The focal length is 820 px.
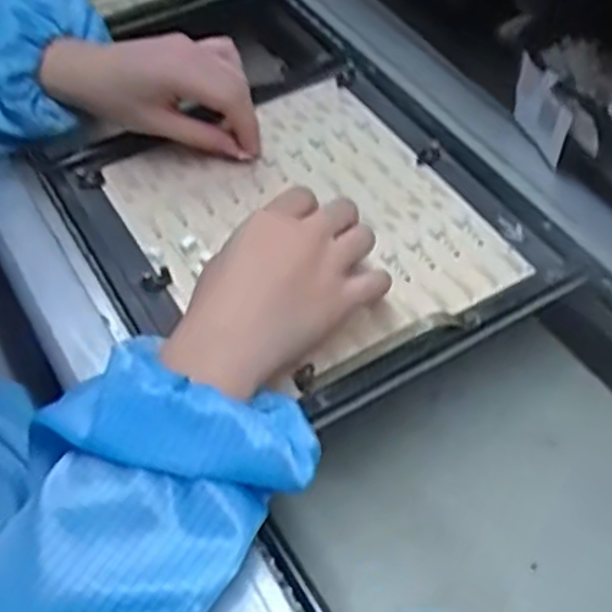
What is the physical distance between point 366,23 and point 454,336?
14.12 inches

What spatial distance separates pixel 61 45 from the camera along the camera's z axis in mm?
607

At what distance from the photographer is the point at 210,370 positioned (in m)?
0.419

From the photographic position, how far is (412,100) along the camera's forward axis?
0.652 meters

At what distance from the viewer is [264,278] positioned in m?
0.450

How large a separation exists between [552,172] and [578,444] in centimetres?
19.6

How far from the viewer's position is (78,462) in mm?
413

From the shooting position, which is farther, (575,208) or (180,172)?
(180,172)

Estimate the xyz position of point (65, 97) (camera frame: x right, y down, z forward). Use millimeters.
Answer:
(-173, -151, 617)

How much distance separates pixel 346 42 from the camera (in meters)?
0.719

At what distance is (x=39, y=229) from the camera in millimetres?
594

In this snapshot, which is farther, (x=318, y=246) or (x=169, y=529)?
(x=318, y=246)

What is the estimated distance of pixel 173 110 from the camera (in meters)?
0.607

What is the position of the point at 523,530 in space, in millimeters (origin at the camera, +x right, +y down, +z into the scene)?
(146, 151, 534)

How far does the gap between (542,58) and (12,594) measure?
0.471 metres

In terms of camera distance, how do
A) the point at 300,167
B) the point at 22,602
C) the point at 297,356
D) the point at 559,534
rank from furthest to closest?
the point at 300,167
the point at 559,534
the point at 297,356
the point at 22,602

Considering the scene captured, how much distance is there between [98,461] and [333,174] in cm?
29.8

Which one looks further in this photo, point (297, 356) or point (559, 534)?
point (559, 534)

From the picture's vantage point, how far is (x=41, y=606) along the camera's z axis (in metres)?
0.381

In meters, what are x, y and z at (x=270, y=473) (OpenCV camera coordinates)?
(-0.017, 0.082, 0.402)

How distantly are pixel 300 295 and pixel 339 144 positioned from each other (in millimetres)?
221

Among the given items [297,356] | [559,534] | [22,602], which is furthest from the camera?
[559,534]

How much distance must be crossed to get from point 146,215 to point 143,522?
0.274 metres
